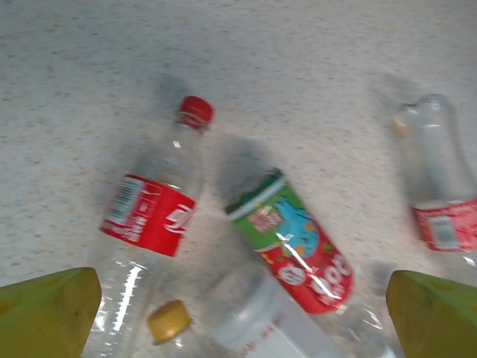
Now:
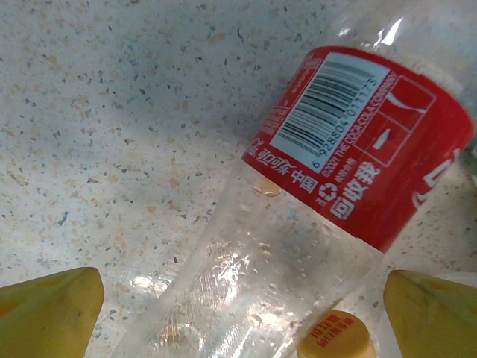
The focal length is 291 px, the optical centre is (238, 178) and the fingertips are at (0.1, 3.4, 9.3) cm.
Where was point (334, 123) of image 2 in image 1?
[125, 204]
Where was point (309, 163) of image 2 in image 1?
[118, 222]
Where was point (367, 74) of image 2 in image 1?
[135, 183]
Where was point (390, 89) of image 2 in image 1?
[143, 188]
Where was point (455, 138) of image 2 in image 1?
[176, 200]
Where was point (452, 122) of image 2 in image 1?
[171, 195]
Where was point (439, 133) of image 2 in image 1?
[167, 200]
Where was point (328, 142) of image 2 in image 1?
[124, 212]
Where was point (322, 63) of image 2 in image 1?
[122, 181]
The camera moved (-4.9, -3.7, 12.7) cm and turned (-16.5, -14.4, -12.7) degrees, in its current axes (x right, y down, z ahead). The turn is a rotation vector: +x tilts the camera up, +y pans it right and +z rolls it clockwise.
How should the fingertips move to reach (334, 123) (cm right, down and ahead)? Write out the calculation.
In image 1: (125, 204)
Lens distortion: small
With the camera's turn undone = (125, 204) rotated by (16.5, 14.4, 12.7) degrees = (208, 104)
Shift in x = 208 − 334 = -126 px
Pixels from centre = 208 − 238 = -30 px
Depth = (focal length × move right − pixels from centre × move ahead) ÷ shift = (291 × (-4.9) − (-30) × 12.7) ÷ (-126) = (-1425.9 − (-381)) ÷ (-126) = -1044.9 ÷ (-126) = 8.3 cm
Right of the camera = (x − centre x) × depth ÷ focal length = (334 − 238) × 8.3 ÷ 291 = 2.7 cm
Down from the camera = (y − centre y) × depth ÷ focal length = (123 − 178) × 8.3 ÷ 291 = -1.6 cm
From the fingertips = (right, down, depth) − fingertips = (2.7, -1.6, 8.3) − (0.1, 3.4, 9.3) = (2.6, -5.0, -1.0) cm
Between the fingers? no
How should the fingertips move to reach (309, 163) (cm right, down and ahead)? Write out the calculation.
In image 1: (118, 222)
Lens distortion: small
With the camera's turn undone = (118, 222) rotated by (16.5, 14.4, 12.7) degrees = (199, 120)
Shift in x = 199 − 309 = -110 px
Pixels from centre = 199 − 238 = -39 px
Depth = (focal length × move right − pixels from centre × move ahead) ÷ shift = (291 × (-4.9) − (-39) × 12.7) ÷ (-110) = (-1425.9 − (-495.3)) ÷ (-110) = -930.6 ÷ (-110) = 8.5 cm
Right of the camera = (x − centre x) × depth ÷ focal length = (309 − 238) × 8.5 ÷ 291 = 2.1 cm
Down from the camera = (y − centre y) × depth ÷ focal length = (163 − 178) × 8.5 ÷ 291 = -0.4 cm
From the fingertips = (right, down, depth) − fingertips = (2.1, -0.4, 8.5) − (0.1, 3.4, 9.3) = (2.0, -3.8, -0.8) cm
Between the fingers? no
